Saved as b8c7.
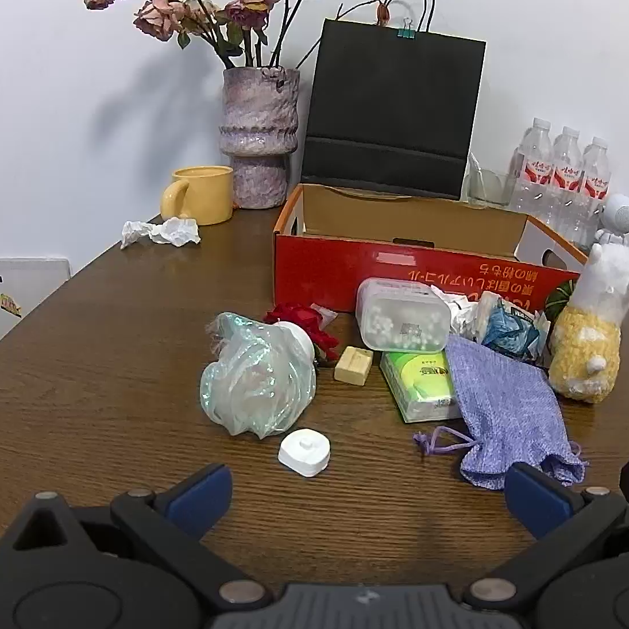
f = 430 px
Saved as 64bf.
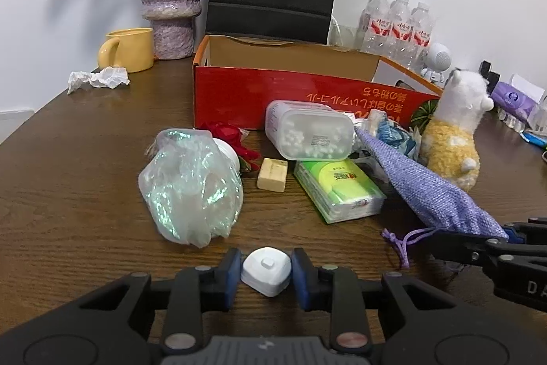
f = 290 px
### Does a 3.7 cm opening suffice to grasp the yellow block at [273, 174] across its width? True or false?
true

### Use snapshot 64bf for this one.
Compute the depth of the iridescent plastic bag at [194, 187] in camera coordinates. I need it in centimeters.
15.4 cm

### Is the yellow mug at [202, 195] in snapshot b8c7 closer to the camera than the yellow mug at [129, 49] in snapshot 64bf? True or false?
false

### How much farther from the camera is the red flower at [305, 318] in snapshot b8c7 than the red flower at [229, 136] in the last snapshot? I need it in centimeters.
7.7 cm

